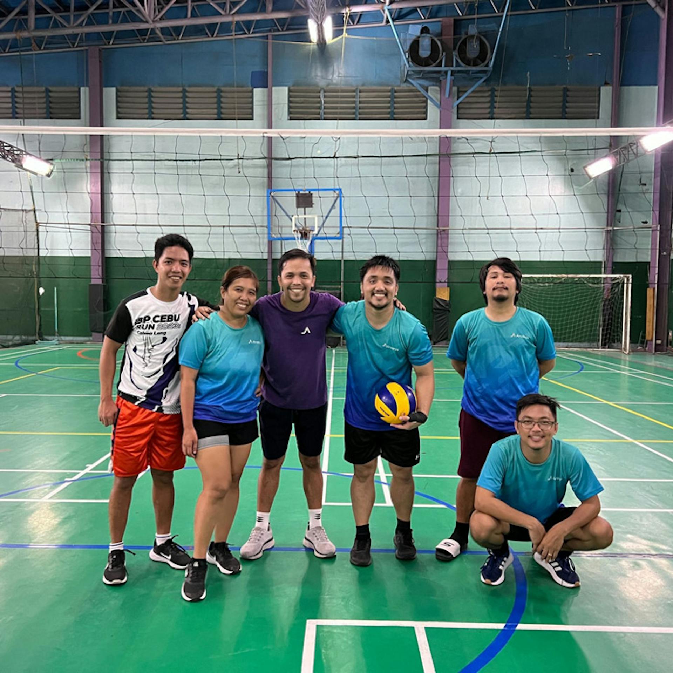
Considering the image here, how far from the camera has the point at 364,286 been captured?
3033mm

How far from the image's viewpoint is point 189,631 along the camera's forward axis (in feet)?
8.09

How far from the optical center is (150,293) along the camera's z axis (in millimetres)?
2943

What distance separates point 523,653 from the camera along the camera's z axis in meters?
2.35

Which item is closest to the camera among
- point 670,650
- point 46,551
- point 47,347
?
point 670,650

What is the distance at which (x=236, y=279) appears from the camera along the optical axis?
282 centimetres

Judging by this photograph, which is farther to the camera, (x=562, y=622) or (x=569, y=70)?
(x=569, y=70)

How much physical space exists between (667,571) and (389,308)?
7.45ft

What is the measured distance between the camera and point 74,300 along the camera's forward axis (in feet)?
52.9

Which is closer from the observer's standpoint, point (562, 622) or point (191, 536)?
point (562, 622)

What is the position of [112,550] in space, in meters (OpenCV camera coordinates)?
(-1.25, 1.20, 2.93)

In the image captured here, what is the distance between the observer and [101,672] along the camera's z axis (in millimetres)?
2195

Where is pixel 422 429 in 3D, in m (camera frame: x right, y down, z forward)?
(1.05, 1.13, 6.41)

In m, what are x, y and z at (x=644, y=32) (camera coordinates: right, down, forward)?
(8.66, -8.54, 14.73)

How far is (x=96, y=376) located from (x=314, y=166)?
877cm

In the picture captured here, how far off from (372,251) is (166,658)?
1391cm

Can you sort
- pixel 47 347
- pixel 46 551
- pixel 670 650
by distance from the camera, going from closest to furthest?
pixel 670 650 → pixel 46 551 → pixel 47 347

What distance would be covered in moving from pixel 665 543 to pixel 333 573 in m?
2.23

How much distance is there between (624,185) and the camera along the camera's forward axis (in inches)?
592

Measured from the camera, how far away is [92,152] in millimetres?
15508

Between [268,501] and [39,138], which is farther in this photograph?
[39,138]

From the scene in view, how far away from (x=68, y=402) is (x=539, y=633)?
23.3ft

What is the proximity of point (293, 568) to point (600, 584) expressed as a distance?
1.75 metres
